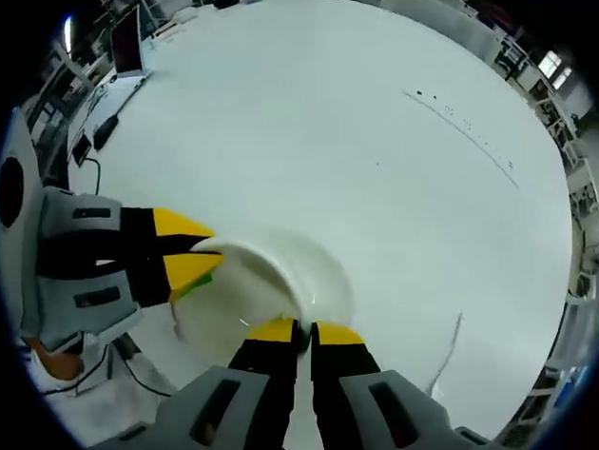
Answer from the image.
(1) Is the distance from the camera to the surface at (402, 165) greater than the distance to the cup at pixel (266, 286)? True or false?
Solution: true
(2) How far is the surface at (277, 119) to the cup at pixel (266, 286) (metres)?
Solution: roughly 0.210 metres
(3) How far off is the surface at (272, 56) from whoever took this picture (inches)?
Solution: roughly 11.0 inches
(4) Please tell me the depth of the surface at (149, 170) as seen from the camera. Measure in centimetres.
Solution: roughly 24.0 centimetres
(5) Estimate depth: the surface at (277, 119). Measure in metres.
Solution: roughly 0.238 metres
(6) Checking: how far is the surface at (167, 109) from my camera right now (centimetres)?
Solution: roughly 26.9 centimetres
